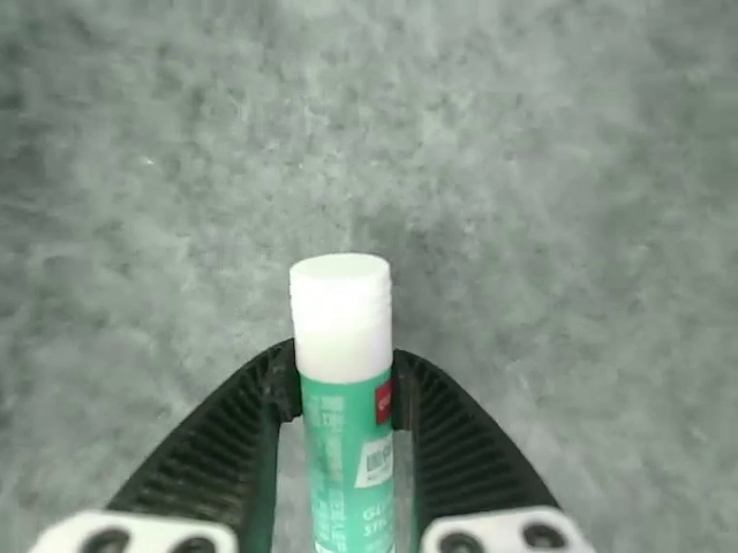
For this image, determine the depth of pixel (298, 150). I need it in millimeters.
The camera is 124 mm from pixel (298, 150).
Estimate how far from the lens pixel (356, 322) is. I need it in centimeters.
The camera is 10.8 cm from pixel (356, 322).
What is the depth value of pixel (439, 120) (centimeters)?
Somewhere near 12.4 cm.
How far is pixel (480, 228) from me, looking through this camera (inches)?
It's 5.2 in away.
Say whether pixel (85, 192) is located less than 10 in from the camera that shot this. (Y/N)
Y
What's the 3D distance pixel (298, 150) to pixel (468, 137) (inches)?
Just about 1.6 in.
